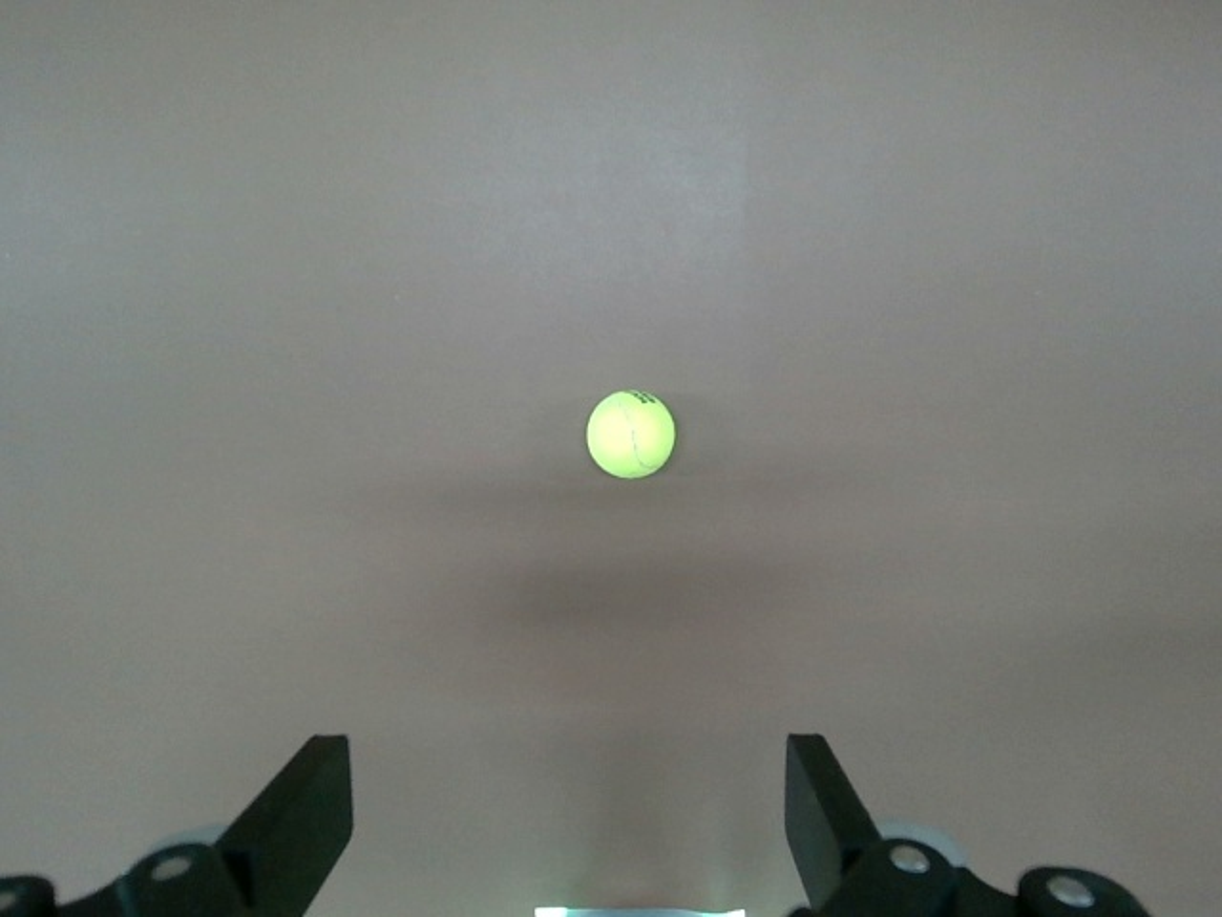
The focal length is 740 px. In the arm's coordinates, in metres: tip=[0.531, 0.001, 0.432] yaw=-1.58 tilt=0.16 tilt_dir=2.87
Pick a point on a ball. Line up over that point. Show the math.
Ball: at (631, 432)
Going straight down, the gripper lands at: (623, 427)
Offset right in the picture ~ 0.005 m
Offset up in the picture ~ -0.004 m
Picture right, in the arm's axes = (cos(yaw), sin(yaw)) = (cos(-1.58), sin(-1.58)) = (-0.009, -1.000)
Picture up, in the arm's axes = (-sin(yaw), cos(yaw)) = (1.000, -0.009)
Move = offset right * picture right + offset up * picture up = 0.005 * (-0.009, -1.000) + (-0.004) * (1.000, -0.009) = (-0.004, -0.005) m
Target = tip + move = (0.531, 0.001) + (-0.004, -0.005) = (0.527, -0.004) m
Length of the move = sqrt((-0.004)**2 + (-0.005)**2) = 0.006 m
Lined up to begin with (within 0.02 m)? 0.006 < 0.02, so yes
